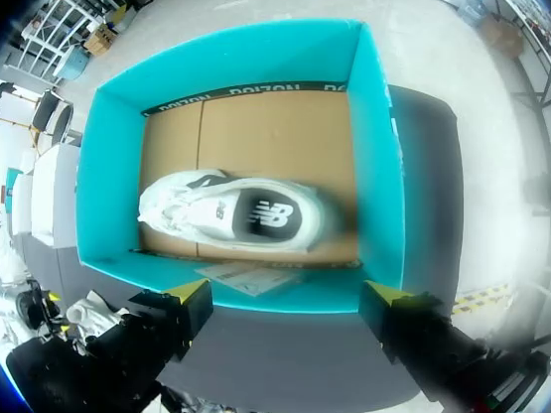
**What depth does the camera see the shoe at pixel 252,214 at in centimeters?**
25.4 centimeters

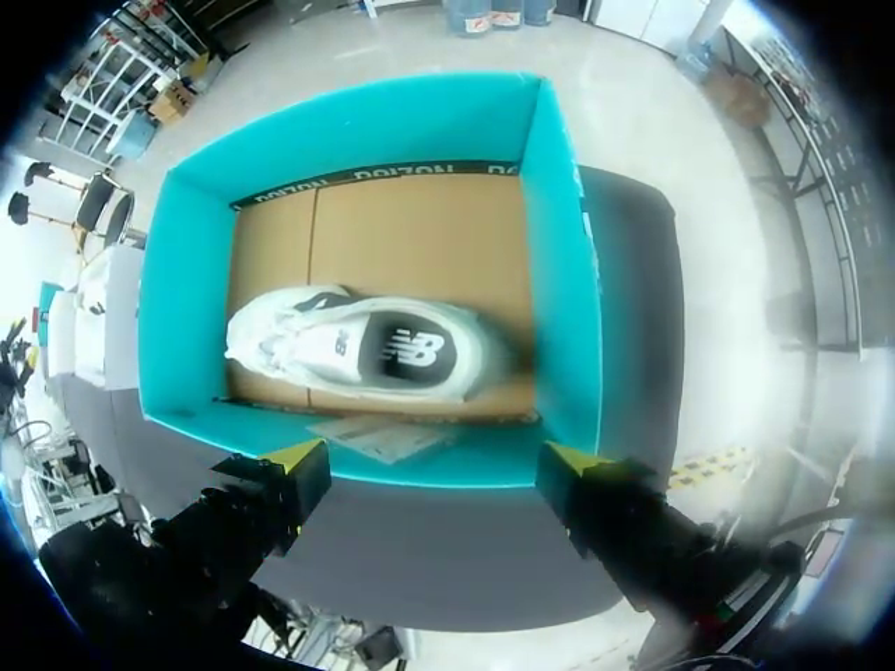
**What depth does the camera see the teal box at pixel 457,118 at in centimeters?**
20.6 centimeters

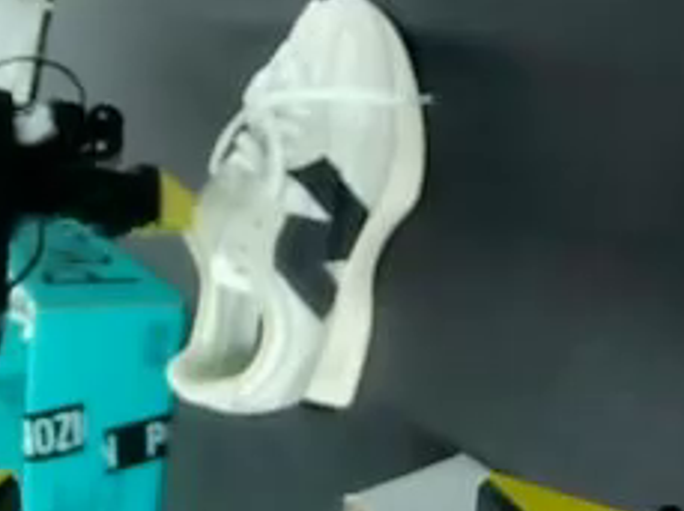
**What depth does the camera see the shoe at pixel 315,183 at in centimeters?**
38.1 centimeters

